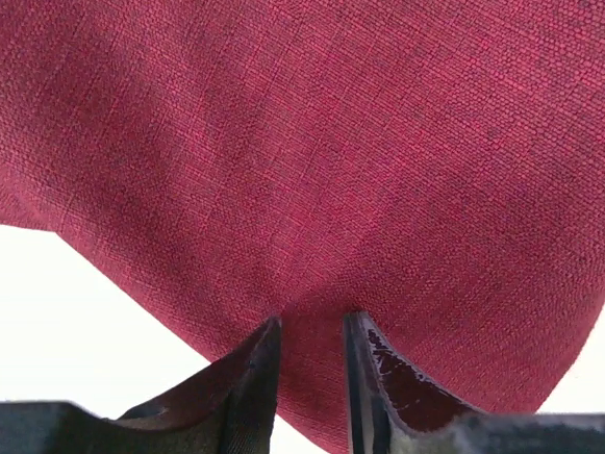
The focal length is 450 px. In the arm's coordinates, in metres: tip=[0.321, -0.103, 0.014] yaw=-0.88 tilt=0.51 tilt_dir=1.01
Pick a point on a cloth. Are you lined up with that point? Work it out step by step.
Cloth: pixel (303, 155)
Spot straight below the gripper: (318, 323)
Error right in the picture ≈ -0.003 m
Error up in the picture ≈ 0.056 m
Picture right, in the arm's axes = (cos(yaw), sin(yaw)) = (cos(-0.88), sin(-0.88)) = (0.637, -0.771)
Picture up, in the arm's axes = (-sin(yaw), cos(yaw)) = (0.771, 0.637)
Move = error right × picture right + error up × picture up = -0.003 × (0.637, -0.771) + 0.056 × (0.771, 0.637) = (0.041, 0.038) m
Goal = tip + move = (0.321, -0.103) + (0.041, 0.038) = (0.362, -0.065) m
Length of the move = √(0.041² + 0.038²) = 0.056 m
Lined up (within 0.02 m)? 0.056 ≥ 0.02, so no
